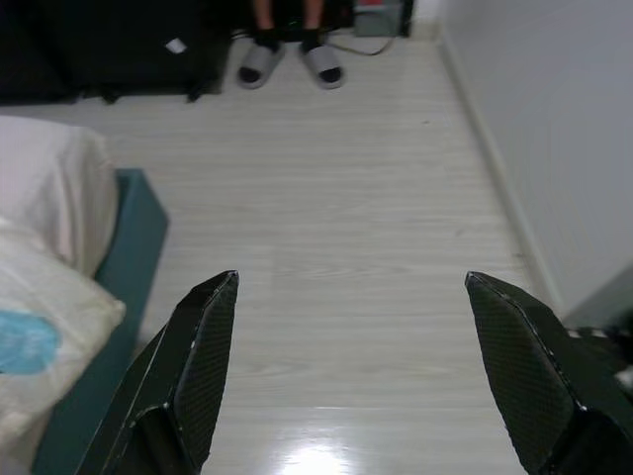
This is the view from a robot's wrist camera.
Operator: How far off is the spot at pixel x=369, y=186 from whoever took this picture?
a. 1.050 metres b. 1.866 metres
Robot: a
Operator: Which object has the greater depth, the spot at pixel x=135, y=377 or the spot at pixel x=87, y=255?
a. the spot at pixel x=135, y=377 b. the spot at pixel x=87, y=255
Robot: b
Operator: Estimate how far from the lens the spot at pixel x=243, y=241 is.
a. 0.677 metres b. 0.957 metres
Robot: b
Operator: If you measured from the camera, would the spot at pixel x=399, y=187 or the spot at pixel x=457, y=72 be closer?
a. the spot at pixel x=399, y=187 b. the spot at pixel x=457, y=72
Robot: a
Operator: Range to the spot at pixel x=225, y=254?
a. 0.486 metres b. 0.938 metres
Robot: b
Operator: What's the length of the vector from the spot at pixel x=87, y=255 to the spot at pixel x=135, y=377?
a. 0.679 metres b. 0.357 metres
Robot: a
